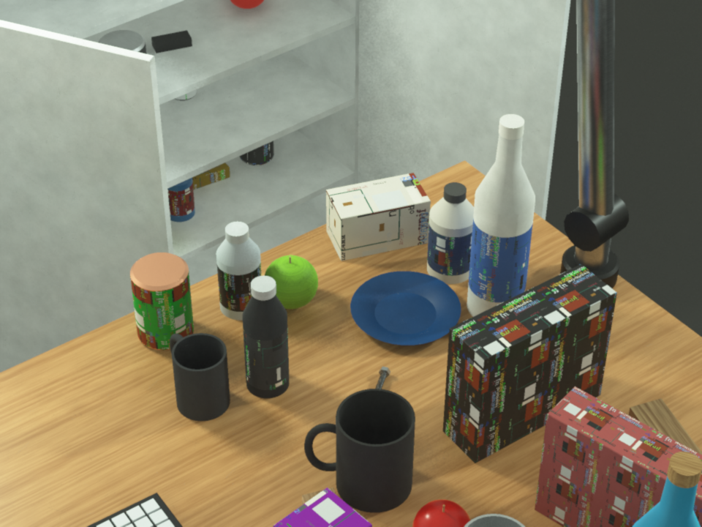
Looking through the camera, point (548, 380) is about 1.75 m away.
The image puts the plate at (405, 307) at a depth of 1.96 m.
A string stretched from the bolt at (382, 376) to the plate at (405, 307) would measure 0.14 m.
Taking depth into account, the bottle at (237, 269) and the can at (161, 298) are 0.11 m apart.
